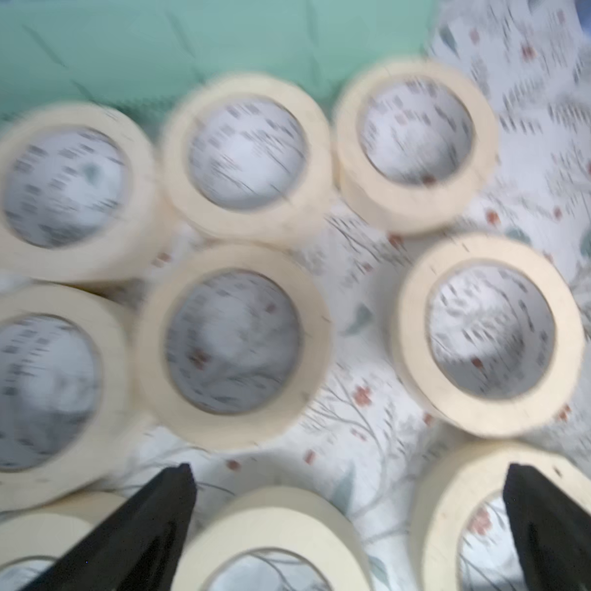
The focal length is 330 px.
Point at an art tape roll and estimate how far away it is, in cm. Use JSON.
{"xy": [247, 136], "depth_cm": 26.2}
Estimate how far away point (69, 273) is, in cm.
20.0
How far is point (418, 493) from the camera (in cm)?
21.1
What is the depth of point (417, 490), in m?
0.214
